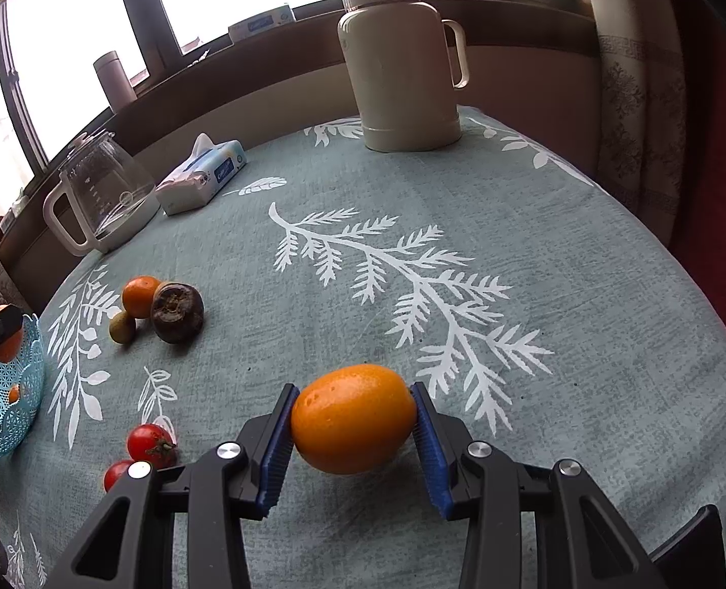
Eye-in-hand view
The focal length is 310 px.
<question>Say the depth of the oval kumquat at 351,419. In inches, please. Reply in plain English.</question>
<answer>Somewhere near 3.4 inches.</answer>
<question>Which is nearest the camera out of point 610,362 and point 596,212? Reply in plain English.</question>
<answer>Point 610,362 is the nearer one.</answer>
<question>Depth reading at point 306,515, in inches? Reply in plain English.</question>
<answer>4.1 inches.</answer>
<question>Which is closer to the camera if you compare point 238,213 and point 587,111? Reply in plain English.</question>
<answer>Point 238,213, I think.</answer>
